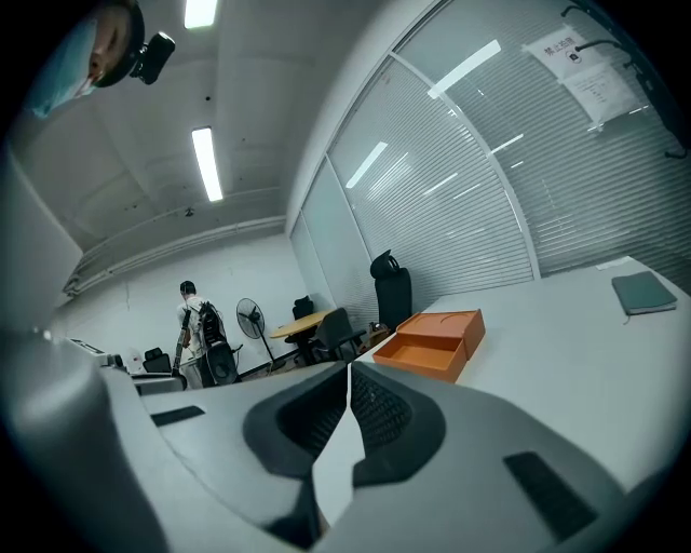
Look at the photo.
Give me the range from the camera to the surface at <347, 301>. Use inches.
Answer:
about 80.3 in
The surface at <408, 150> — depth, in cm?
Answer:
about 82.0 cm
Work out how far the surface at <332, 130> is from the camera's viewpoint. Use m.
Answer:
about 1.263 m
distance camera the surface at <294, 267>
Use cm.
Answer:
about 339.0 cm
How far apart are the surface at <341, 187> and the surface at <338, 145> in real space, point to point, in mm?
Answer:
about 416 mm
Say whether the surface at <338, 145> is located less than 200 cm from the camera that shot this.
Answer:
yes
